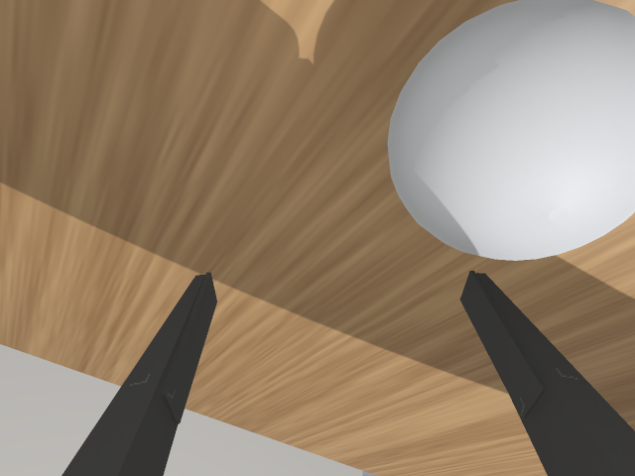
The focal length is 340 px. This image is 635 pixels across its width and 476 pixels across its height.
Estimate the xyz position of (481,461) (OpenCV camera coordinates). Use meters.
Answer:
(0.153, 0.208, 0.313)

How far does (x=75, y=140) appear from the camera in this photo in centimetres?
12.7

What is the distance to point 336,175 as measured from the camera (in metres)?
0.125

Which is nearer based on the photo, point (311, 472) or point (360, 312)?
point (360, 312)

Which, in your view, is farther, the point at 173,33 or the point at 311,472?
the point at 311,472

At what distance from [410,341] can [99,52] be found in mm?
190

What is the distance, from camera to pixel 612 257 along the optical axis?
13.6 centimetres

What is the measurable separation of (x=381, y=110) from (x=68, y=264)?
178 mm

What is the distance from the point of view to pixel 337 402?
260mm

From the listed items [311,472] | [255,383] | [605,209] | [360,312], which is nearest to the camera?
[605,209]

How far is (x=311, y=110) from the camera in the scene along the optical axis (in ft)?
0.360

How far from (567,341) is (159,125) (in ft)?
0.713

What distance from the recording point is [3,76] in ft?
0.373

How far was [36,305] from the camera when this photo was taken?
0.213 meters

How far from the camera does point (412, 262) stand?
15.1 cm

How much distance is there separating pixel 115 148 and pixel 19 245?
0.320 feet

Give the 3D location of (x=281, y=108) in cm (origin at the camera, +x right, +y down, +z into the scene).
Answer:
(-1.2, -4.2, 11.0)
